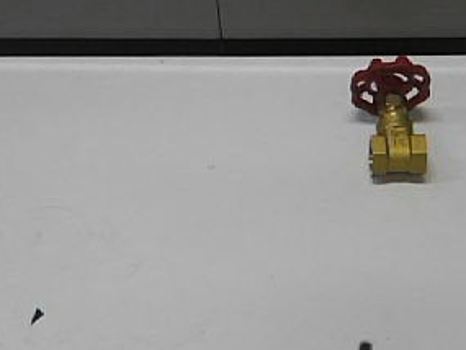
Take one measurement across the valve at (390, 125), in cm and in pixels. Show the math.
Real span ≈ 7.1 cm
Edges: (390, 61), (390, 174)
Span in pixels = 174 - 61 = 113 px
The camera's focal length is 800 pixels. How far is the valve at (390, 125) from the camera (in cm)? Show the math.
Distance from the camera = focal length * real span / span in pixels = 800 * 7.1 / 113 = 50.3 cm
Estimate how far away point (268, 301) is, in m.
0.425
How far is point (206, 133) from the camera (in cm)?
51.7
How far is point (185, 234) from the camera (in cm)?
45.7
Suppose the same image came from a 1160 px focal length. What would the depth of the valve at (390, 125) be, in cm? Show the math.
Distance from the camera = focal length * real span / span in pixels = 1160 * 7.1 / 113 = 72.9 cm
